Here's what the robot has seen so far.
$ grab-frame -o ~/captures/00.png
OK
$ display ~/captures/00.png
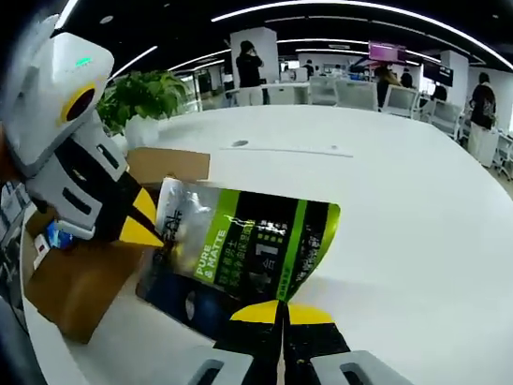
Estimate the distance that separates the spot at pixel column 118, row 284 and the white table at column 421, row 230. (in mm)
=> 343 millimetres
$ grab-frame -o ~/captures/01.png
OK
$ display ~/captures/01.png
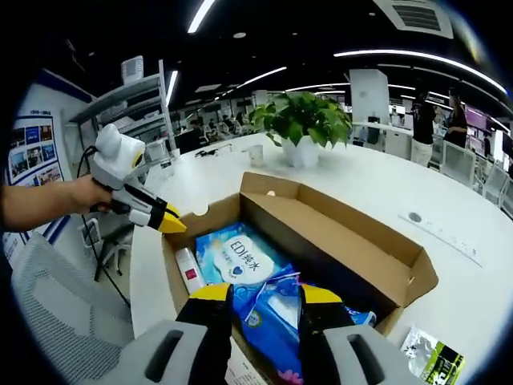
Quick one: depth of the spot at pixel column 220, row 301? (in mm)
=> 82 millimetres
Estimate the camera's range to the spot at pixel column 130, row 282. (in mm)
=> 238 millimetres
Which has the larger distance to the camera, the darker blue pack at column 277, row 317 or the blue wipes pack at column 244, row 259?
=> the blue wipes pack
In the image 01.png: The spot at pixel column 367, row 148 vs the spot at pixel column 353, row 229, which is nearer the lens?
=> the spot at pixel column 353, row 229
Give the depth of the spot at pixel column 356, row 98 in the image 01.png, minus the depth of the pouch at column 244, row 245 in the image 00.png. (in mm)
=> 3769 millimetres
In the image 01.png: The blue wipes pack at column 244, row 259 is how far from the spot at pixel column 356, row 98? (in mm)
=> 5791 millimetres
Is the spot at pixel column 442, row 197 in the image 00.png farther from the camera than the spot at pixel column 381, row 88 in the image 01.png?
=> no
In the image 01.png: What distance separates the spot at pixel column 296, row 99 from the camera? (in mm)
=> 438 millimetres
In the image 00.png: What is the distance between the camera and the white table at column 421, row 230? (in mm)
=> 165 millimetres
